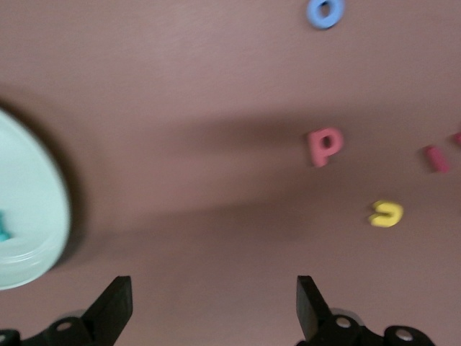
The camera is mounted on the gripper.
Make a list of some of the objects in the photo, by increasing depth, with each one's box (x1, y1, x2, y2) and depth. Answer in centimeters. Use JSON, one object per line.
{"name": "pink letter P", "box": [308, 128, 344, 167], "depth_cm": 25.0}
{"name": "light green plate", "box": [0, 110, 71, 290], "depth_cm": 27.4}

